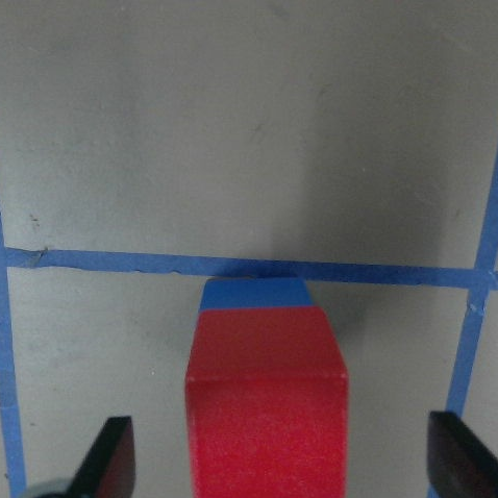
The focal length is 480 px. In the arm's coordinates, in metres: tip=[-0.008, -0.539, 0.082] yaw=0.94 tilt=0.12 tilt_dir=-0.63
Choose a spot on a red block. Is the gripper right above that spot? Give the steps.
Red block: pixel (266, 374)
Where the gripper would land: (277, 424)
Error right in the image ≈ -0.004 m
Error up in the image ≈ 0.024 m
Image right, in the arm's axes = (cos(yaw), sin(yaw)) = (cos(0.94), sin(0.94)) = (0.590, 0.808)
Image up, in the arm's axes = (-sin(yaw), cos(yaw)) = (-0.808, 0.590)
Move = error right * image right + error up * image up = -0.004 * (0.590, 0.808) + 0.024 * (-0.808, 0.590) = (-0.022, 0.011) m
New position = tip + move = (-0.008, -0.539) + (-0.022, 0.011) = (-0.030, -0.528) m
Length of the move = sqrt((-0.022)^2 + 0.011^2) = 0.025 m
Lined up (within 0.02 m)? 0.025 >= 0.02, so no
